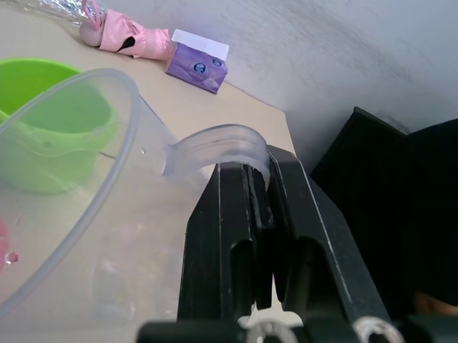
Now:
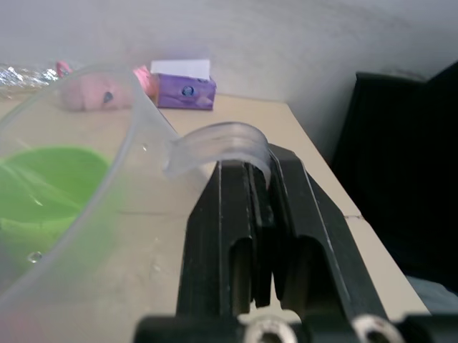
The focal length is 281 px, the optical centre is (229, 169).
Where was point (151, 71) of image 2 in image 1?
[172, 38]
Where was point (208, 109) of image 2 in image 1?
[213, 92]
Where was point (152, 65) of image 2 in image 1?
[175, 32]
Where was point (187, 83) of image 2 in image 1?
[202, 60]
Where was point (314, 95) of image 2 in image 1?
[311, 114]
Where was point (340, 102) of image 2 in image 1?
[331, 128]
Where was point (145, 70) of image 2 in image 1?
[167, 34]
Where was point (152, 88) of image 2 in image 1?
[167, 54]
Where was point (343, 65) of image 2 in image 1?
[345, 96]
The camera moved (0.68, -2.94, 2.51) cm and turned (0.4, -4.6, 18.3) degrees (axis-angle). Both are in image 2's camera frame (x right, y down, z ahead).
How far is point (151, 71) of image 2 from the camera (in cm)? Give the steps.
In image 1: (172, 38)
Lens distortion: small
Without the rotation = (172, 38) rotated by (-0.4, 4.6, -18.3) degrees = (158, 63)
Parallax in y = 63 - 71 = -8 px, too small to triangulate
Depth ≈ 59.7 cm
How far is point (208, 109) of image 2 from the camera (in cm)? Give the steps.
In image 1: (213, 92)
Lens distortion: small
Without the rotation = (213, 92) rotated by (-0.4, 4.6, -18.3) degrees = (212, 100)
Parallax in y = 100 - 109 = -9 px, too small to triangulate
Depth ≈ 66.0 cm
